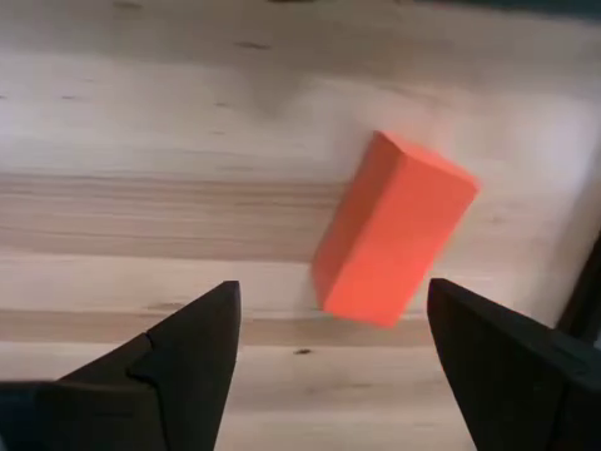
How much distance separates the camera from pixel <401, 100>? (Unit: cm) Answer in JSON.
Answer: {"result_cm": 14.0}
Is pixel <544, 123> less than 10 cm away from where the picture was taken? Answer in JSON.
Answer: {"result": false}
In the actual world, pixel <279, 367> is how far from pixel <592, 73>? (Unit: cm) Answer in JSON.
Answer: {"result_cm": 17.4}
